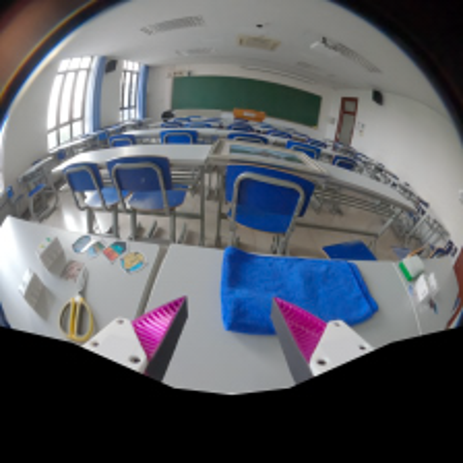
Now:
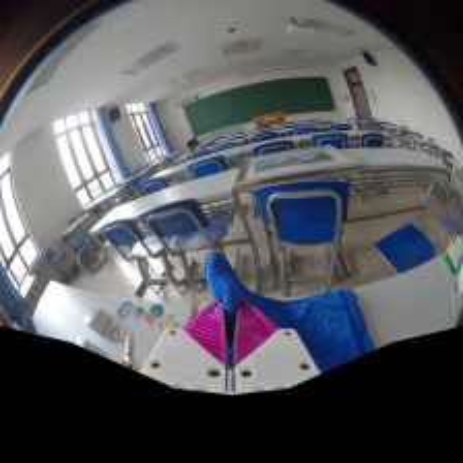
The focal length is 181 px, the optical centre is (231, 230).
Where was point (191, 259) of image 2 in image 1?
[138, 222]
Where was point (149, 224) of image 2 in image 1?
[114, 172]
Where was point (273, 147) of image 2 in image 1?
[248, 138]
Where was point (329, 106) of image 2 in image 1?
[311, 122]
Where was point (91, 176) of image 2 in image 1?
[66, 121]
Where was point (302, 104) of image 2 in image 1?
[286, 112]
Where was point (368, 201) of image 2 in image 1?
[321, 215]
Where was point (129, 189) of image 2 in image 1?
[94, 142]
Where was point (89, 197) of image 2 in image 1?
[57, 141]
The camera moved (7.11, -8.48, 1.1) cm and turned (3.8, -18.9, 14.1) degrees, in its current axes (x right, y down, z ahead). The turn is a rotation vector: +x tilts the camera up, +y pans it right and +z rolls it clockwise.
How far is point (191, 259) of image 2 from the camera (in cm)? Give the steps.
Match in image 1: (138, 222)
Lens distortion: too large to triangulate
Estimated depth ≈ 177.0 cm
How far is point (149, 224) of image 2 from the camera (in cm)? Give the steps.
Match in image 1: (114, 172)
Lens distortion: too large to triangulate
Estimated depth ≈ 92.4 cm
